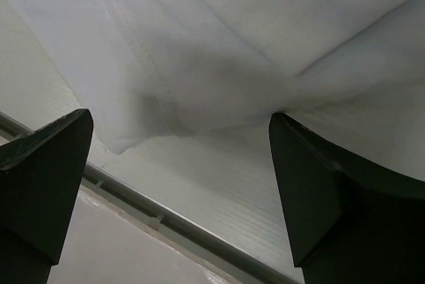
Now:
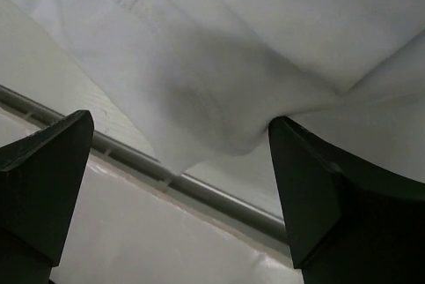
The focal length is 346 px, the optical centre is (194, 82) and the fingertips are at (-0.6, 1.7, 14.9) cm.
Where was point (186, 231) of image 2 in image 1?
[176, 269]
